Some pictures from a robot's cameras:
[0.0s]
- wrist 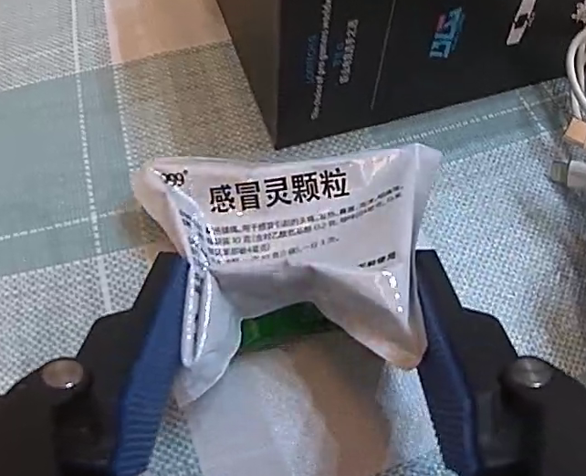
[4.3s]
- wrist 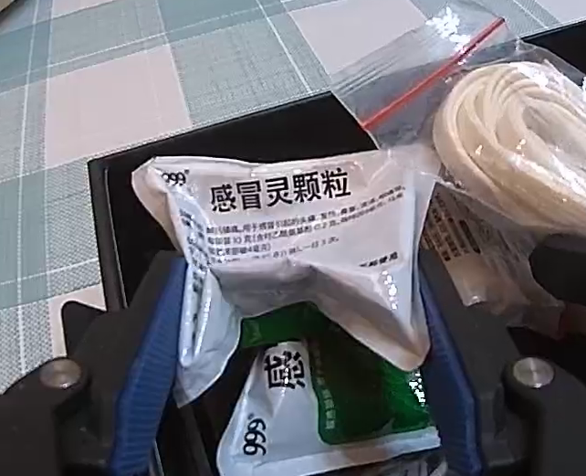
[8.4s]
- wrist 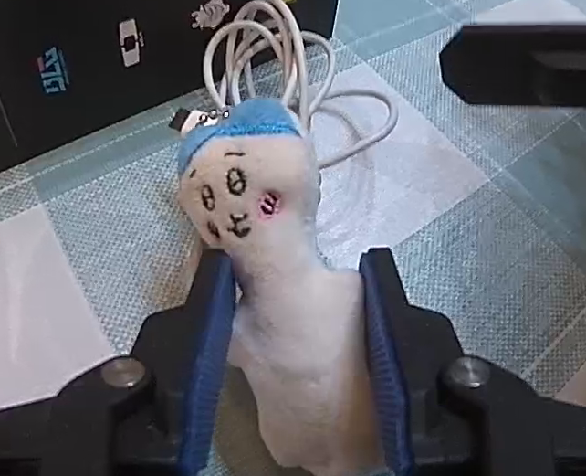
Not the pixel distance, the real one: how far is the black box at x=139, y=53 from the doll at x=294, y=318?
About 0.116 m

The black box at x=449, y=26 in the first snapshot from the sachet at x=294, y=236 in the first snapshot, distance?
About 0.075 m

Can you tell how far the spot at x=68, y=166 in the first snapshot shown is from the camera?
About 0.163 m

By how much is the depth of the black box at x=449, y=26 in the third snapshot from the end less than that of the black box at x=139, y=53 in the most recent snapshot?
0.037 m

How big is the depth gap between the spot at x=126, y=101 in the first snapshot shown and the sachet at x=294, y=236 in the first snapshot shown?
About 0.047 m

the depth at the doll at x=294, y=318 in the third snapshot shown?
About 0.117 m

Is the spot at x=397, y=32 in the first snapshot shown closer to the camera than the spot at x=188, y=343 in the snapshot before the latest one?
Nope

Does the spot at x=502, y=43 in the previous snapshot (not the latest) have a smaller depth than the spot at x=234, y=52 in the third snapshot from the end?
Yep

